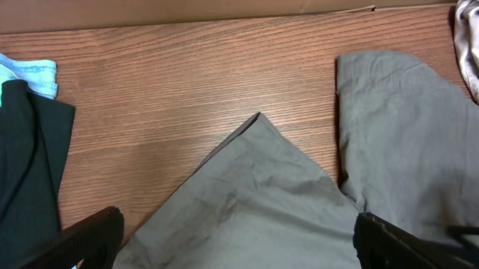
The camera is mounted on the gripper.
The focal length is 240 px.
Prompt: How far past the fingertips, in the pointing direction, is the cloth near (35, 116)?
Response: 20 centimetres

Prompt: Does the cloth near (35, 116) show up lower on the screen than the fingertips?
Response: No

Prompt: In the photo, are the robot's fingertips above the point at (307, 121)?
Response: No

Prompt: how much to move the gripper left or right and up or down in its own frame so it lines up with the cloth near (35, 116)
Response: Left by 25 centimetres, down by 4 centimetres

